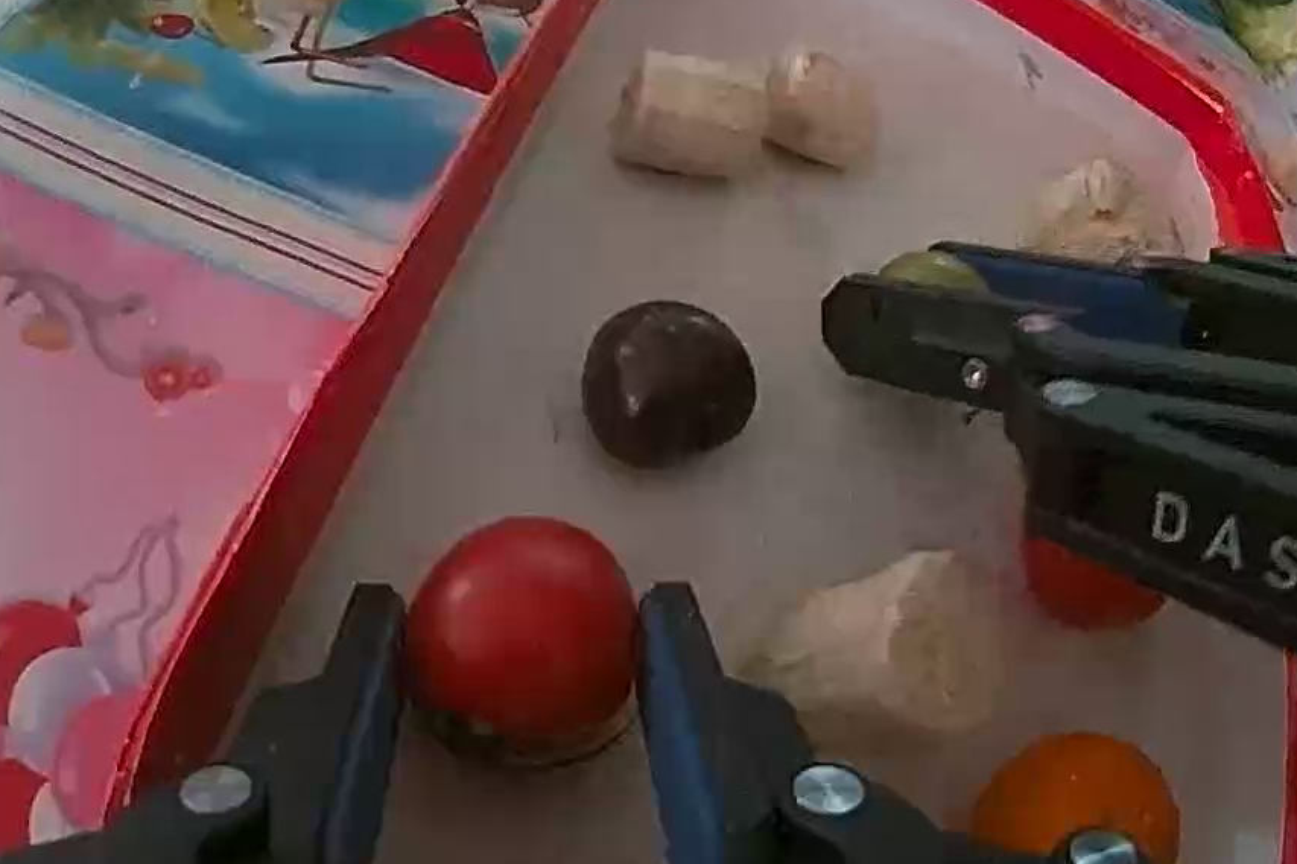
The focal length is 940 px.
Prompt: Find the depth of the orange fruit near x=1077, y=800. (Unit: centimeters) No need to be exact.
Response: Close to 10 cm.

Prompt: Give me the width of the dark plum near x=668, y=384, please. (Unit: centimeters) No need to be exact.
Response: It measures about 3 cm.

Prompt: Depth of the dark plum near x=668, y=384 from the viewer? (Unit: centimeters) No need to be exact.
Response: Roughly 14 cm.

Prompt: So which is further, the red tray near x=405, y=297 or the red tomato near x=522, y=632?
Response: The red tray, it's more distant.

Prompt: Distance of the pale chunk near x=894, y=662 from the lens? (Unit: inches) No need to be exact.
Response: I'd estimate 4 in.

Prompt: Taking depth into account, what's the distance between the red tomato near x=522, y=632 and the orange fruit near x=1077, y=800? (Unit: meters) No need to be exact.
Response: About 0.08 m.

